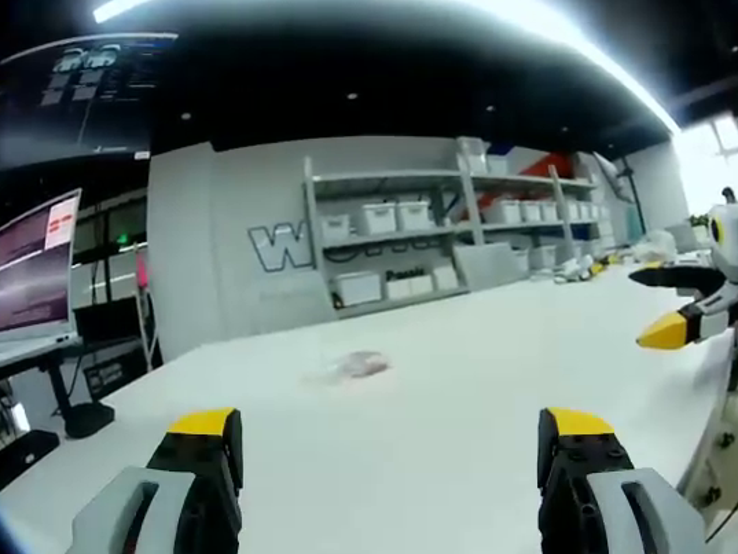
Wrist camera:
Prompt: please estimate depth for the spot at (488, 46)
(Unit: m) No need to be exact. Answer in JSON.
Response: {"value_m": 1.9}

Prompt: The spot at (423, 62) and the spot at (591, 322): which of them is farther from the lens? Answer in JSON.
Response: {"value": "spot at (423, 62)"}

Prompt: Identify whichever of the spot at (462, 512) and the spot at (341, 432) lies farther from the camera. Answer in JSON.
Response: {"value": "spot at (341, 432)"}

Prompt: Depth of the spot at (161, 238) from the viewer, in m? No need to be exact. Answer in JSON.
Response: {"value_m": 2.3}

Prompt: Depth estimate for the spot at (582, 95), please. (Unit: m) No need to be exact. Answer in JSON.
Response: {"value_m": 2.4}

